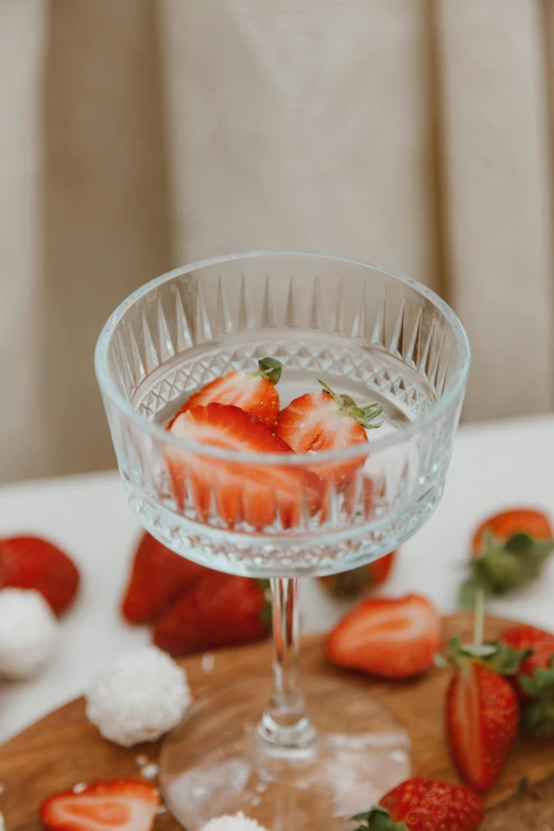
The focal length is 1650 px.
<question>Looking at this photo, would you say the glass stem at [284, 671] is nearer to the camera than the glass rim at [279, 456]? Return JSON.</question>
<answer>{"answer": false}</answer>
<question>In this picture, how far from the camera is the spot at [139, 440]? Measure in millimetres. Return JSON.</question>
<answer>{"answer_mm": 402}</answer>
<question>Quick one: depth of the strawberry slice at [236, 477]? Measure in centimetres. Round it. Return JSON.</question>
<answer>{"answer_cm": 39}</answer>
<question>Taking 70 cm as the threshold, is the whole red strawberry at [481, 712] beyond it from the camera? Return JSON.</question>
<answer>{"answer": false}</answer>
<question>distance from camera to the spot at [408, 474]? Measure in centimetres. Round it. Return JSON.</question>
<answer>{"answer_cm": 40}</answer>
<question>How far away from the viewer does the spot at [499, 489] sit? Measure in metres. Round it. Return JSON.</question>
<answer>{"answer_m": 0.60}</answer>
